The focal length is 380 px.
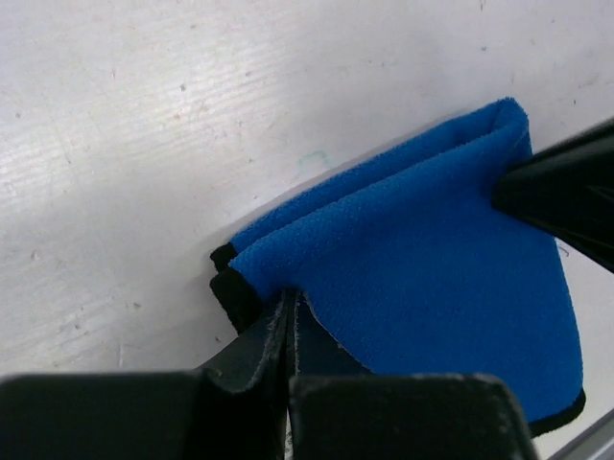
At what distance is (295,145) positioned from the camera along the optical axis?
0.15m

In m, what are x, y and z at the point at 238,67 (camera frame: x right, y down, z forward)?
(-0.027, -0.060, 0.134)

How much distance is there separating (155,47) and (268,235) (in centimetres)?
7.4

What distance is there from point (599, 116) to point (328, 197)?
16.7cm

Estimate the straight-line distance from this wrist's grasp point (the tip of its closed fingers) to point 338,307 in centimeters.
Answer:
1.9

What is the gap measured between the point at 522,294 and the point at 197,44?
0.17 metres

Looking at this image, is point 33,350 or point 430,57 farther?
point 430,57

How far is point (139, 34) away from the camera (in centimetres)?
12.2

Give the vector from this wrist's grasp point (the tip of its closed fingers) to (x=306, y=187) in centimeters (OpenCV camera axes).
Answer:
(0.5, -4.3, 0.2)

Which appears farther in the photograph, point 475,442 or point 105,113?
point 105,113

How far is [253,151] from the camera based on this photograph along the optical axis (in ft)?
0.46

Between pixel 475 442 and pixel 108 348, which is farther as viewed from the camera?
pixel 108 348

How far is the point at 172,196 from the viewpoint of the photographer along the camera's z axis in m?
0.13

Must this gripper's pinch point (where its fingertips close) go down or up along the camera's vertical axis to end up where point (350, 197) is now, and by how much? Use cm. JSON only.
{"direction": "up", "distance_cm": 3.8}

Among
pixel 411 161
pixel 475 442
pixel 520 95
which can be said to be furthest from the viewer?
pixel 520 95

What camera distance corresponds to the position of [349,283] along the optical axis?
15.1 cm

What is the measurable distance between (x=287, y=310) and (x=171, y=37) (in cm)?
9.9

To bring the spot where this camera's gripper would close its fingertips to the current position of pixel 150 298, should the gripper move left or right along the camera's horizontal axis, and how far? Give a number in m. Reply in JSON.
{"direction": "left", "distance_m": 0.051}

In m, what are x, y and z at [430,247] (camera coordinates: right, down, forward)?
(0.049, 0.006, 0.158)

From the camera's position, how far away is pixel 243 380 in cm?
6.6

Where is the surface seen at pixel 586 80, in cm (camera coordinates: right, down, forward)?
(14.4, -8.0, 19.4)

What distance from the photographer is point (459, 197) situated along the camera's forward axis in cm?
15.5

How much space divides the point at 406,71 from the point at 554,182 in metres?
0.07

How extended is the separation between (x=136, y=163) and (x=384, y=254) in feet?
0.32

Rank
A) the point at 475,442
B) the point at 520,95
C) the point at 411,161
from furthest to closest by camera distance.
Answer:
the point at 520,95 > the point at 411,161 > the point at 475,442

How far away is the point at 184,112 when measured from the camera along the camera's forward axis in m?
0.13

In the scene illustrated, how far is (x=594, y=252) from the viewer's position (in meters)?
0.13
